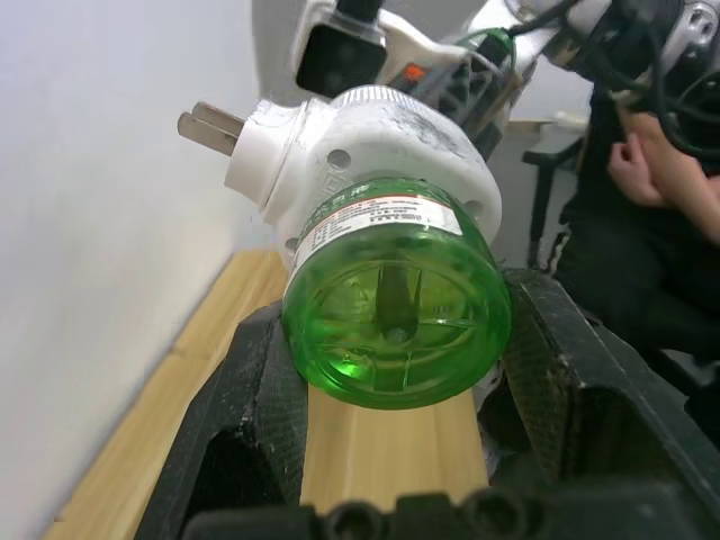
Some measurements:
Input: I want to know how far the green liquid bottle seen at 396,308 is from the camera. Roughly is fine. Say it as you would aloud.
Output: Eight centimetres
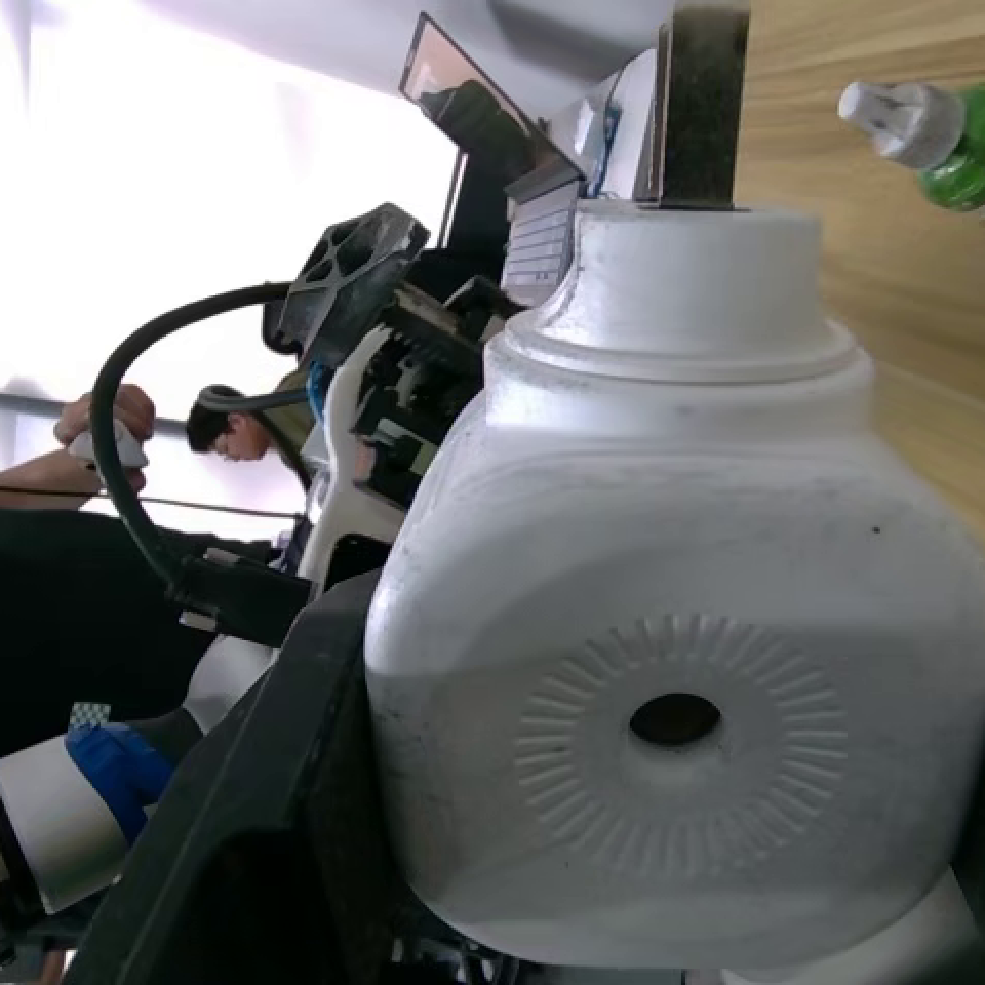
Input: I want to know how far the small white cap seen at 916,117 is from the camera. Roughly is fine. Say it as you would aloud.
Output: Twenty-eight centimetres
